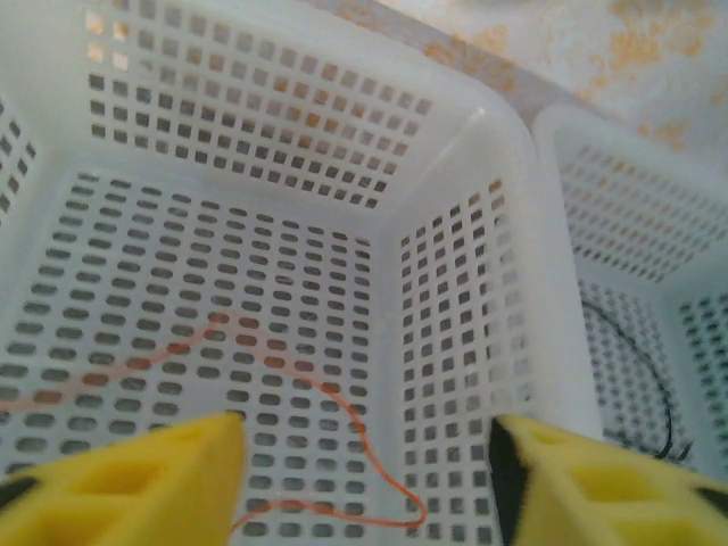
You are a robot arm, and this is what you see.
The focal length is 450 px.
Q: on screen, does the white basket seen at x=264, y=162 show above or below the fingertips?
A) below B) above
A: B
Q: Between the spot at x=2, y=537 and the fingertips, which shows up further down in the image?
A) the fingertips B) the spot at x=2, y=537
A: B
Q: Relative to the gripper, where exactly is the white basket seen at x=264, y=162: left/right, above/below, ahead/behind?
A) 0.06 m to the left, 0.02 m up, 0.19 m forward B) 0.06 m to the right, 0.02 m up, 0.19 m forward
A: A
